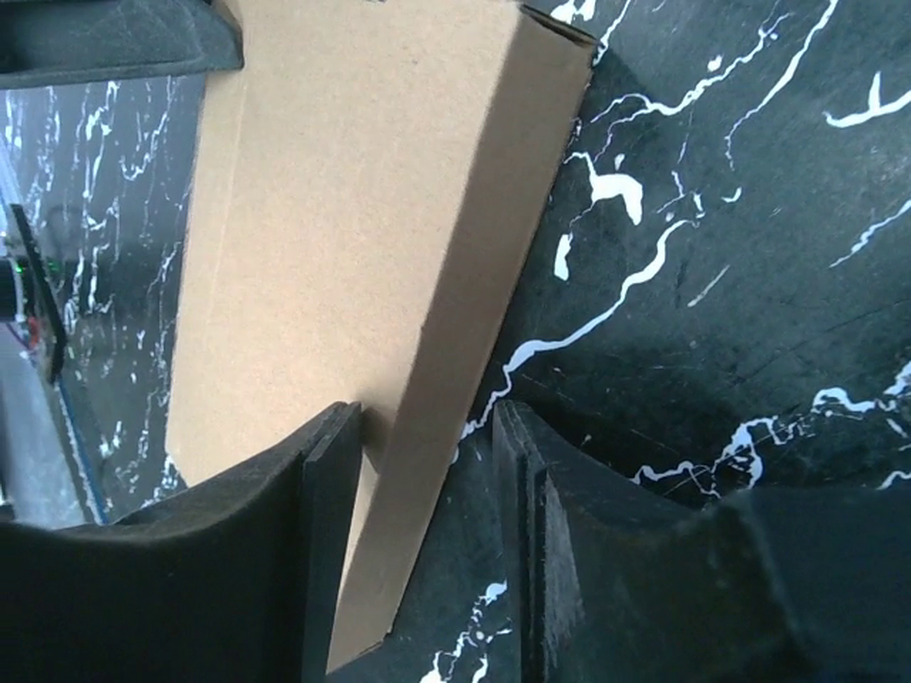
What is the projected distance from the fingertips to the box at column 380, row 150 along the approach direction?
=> 4.1cm
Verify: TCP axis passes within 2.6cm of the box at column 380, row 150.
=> no
